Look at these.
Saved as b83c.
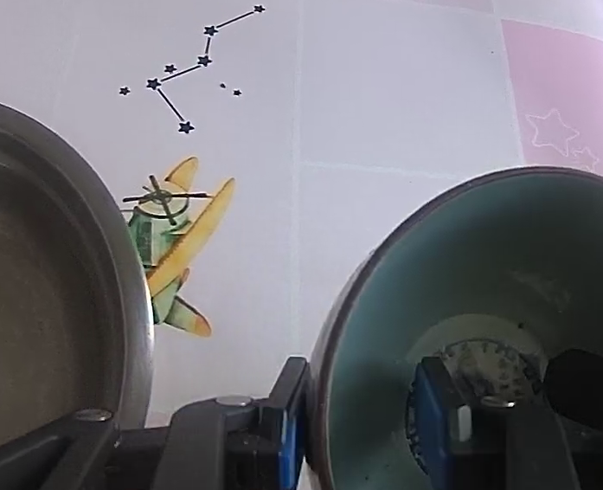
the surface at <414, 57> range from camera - 29.2 centimeters.
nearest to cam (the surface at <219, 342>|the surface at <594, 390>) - The surface at <594, 390>.
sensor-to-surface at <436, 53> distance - 29.5 centimeters.
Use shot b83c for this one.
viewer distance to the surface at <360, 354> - 14.5 centimeters.
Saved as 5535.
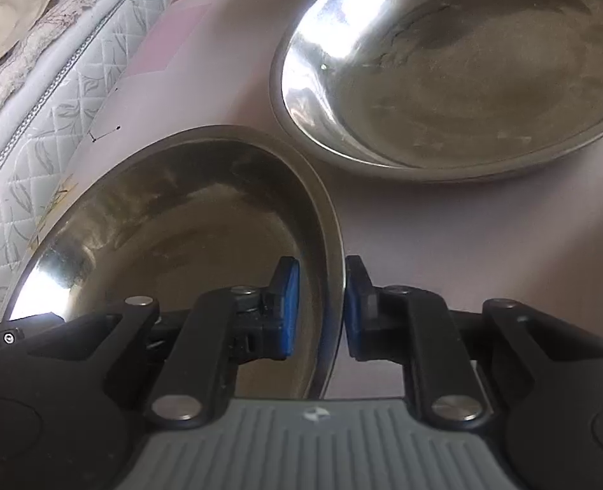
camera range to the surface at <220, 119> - 28.9 centimeters.
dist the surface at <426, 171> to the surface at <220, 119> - 17.5 centimeters.
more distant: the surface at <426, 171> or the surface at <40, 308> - The surface at <40, 308>.
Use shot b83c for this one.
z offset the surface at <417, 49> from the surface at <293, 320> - 6.0 centimeters.
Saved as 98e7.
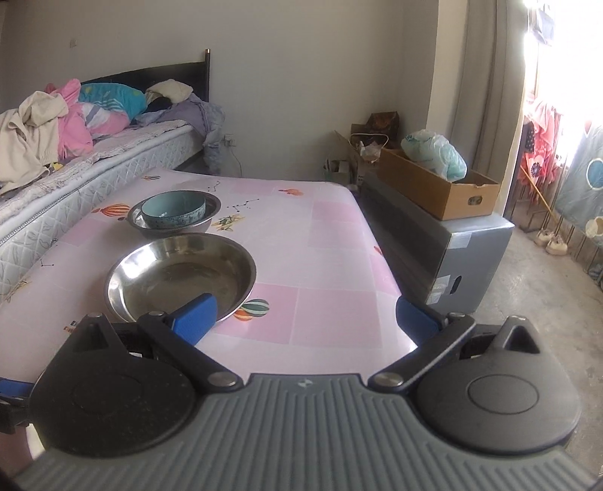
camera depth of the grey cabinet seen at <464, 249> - 76.6 centimeters.
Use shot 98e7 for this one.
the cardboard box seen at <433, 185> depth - 79.6 centimeters.
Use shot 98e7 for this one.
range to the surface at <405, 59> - 154.3 centimeters.
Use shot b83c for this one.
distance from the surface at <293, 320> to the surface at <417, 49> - 14.6 centimeters.
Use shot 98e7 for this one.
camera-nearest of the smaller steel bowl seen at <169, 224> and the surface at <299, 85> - The smaller steel bowl seen at <169, 224>.
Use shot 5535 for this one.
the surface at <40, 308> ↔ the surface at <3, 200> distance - 46.1 centimeters.
